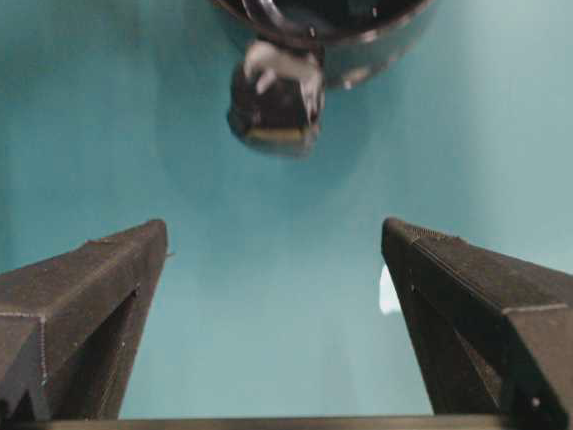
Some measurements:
Question: What is the depth value of the spot at (298, 88) (centimetres)?
Answer: 14.1 cm

Question: The spot at (122, 194) and the spot at (134, 311): distance (centimetres)?
Answer: 7.3 cm

Question: How far does the spot at (298, 88) sit from the spot at (526, 246) (centimetres)?
Answer: 10.1 cm

Question: please estimate depth for the spot at (122, 194)
(Unit: centimetres)
Answer: 20.7 cm

